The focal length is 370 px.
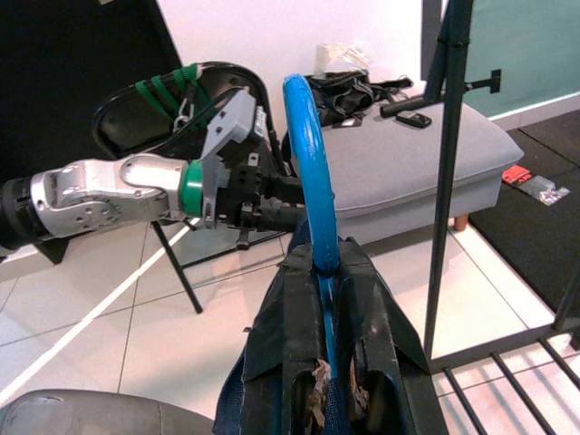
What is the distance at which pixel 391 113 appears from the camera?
1088 millimetres

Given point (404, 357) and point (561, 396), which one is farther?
point (561, 396)

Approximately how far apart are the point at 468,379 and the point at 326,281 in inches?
37.36

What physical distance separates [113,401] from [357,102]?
972mm

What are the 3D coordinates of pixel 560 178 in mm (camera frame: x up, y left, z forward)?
(116, -908, 1227)

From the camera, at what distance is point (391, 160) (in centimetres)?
95.1

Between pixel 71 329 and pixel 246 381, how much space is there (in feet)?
4.718

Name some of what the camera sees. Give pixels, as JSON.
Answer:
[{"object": "hanger", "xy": [308, 163]}]

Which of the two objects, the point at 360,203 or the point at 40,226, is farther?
the point at 360,203

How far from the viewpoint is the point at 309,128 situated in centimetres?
8.8

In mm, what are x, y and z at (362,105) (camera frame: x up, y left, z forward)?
(324, -216, 1105)

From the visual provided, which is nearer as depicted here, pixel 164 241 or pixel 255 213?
pixel 255 213

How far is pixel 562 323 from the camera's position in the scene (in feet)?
2.552

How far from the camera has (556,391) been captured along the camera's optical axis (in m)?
0.801

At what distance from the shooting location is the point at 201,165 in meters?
0.320

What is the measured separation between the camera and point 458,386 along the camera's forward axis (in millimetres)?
757

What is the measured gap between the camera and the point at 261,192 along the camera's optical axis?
35.5 centimetres

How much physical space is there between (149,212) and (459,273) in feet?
3.190
